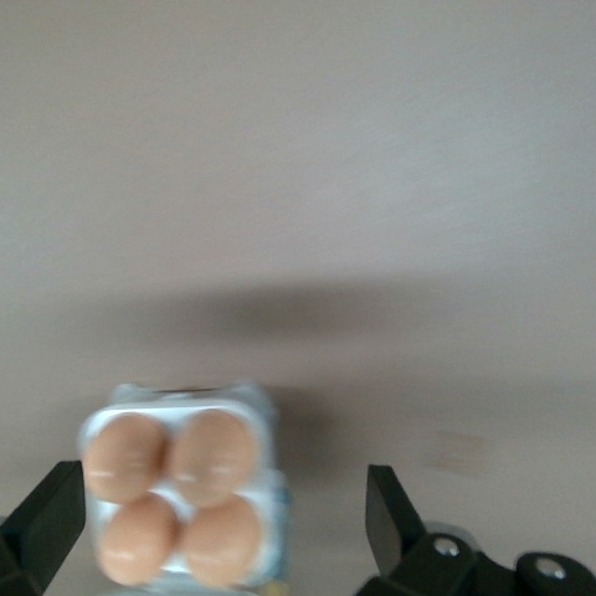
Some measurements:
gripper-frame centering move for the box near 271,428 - right by 2 cm, then down by 3 cm
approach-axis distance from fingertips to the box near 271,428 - 11 cm
